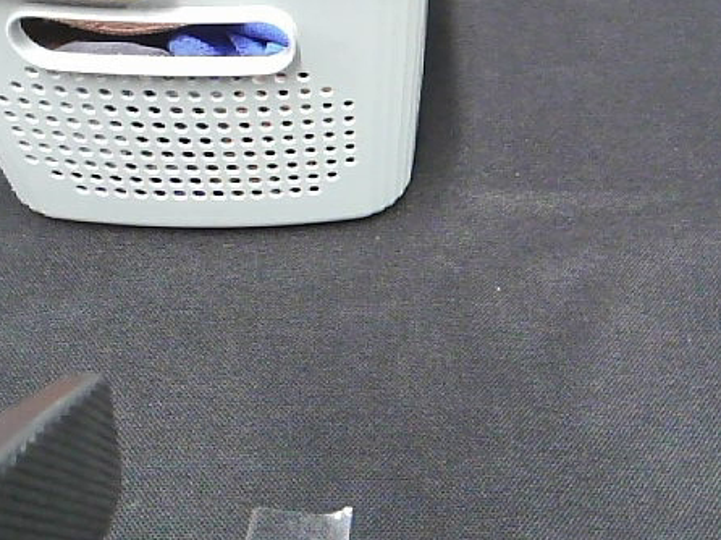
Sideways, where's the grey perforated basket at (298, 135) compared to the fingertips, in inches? Left 2.5 inches.
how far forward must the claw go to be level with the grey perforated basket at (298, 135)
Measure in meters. 0.292 meters.
